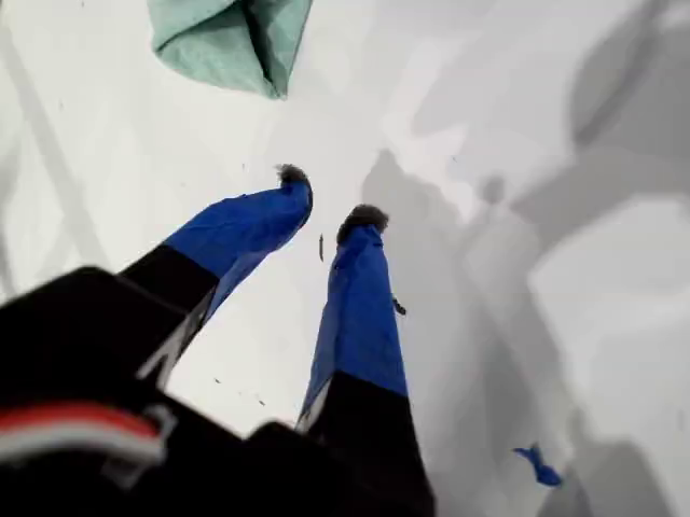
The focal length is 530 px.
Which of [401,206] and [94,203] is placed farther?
[94,203]

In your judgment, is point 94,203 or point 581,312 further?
point 94,203

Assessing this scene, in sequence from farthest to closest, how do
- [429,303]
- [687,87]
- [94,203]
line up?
[94,203]
[429,303]
[687,87]

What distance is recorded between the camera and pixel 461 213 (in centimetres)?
17.6

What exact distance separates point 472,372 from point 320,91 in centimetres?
12.1

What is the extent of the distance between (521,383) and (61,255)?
0.289 metres

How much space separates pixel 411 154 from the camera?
0.607 ft

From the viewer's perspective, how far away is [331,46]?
0.204 metres

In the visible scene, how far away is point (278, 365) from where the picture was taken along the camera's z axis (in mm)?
238

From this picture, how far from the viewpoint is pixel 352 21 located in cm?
19.4

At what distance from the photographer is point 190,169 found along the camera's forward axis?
10.22 inches

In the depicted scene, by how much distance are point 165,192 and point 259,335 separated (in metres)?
0.091

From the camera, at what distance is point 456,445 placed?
18.5cm

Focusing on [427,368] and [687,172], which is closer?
[687,172]

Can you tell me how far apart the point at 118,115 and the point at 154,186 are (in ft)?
0.151

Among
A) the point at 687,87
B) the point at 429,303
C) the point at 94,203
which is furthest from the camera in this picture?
the point at 94,203

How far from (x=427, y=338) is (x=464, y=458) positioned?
42mm

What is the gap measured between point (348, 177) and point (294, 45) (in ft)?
0.191

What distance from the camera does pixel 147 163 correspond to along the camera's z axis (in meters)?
0.276

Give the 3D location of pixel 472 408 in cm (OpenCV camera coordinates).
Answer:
(4.5, 5.1, 18.0)

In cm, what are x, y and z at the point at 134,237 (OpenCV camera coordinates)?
(-11.3, -1.2, 29.0)

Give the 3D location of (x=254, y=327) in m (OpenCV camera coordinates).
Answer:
(-0.040, 0.032, 0.245)

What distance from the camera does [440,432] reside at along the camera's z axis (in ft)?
0.617
